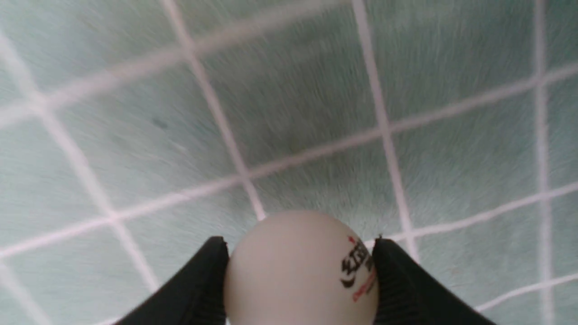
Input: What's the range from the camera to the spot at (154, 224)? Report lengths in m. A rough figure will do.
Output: 0.14
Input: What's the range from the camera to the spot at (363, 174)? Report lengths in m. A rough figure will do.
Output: 0.13
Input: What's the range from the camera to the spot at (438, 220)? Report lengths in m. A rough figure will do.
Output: 0.14
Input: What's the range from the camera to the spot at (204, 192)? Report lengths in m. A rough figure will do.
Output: 0.13
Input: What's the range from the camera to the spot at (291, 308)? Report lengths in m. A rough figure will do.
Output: 0.08
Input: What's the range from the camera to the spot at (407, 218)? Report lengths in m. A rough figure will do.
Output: 0.14
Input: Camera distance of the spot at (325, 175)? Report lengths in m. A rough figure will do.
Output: 0.13
